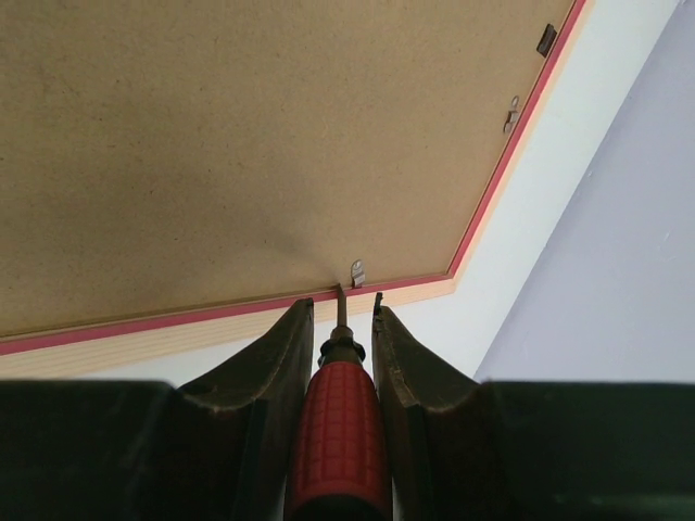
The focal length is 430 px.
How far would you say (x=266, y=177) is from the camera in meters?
0.161

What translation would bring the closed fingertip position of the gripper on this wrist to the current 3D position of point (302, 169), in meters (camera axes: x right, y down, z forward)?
(-0.016, -0.054, 0.022)

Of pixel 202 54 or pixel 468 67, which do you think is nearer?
pixel 202 54

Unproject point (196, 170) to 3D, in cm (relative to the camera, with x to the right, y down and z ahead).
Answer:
(-5.1, -2.9, 14.0)

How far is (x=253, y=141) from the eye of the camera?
0.490 feet

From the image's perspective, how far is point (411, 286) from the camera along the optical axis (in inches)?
10.74

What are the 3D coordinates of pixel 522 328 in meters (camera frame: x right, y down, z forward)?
(0.216, 0.085, 0.528)

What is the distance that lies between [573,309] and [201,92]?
48.1cm

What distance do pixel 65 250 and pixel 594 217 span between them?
19.31 inches

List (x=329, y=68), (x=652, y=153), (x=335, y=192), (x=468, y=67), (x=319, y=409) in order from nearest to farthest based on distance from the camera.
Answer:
(x=319, y=409)
(x=329, y=68)
(x=335, y=192)
(x=468, y=67)
(x=652, y=153)

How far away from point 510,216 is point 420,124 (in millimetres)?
198

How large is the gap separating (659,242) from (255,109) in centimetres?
44.6

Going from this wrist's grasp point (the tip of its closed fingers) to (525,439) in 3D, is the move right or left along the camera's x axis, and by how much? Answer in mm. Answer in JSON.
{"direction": "right", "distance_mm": 16}

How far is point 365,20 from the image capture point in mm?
155

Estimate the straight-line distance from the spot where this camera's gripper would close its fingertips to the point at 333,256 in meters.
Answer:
0.068

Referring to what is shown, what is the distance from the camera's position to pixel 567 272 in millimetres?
486

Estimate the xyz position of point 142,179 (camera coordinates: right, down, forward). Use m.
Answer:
(-0.063, -0.025, 0.130)

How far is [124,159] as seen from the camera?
0.123 metres

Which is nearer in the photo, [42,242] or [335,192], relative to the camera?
[42,242]

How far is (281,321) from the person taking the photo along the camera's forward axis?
12.2 cm

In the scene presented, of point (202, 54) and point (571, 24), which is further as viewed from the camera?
point (571, 24)

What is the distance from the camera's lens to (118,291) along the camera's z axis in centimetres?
14.4

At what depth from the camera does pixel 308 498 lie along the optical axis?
0.256ft

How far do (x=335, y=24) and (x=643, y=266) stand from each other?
0.432 metres

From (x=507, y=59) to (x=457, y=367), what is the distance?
0.358m

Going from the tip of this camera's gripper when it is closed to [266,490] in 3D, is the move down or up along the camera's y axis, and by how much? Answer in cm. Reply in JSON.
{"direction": "down", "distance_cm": 2.0}

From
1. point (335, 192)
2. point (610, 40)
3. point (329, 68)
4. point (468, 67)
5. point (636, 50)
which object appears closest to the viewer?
point (329, 68)
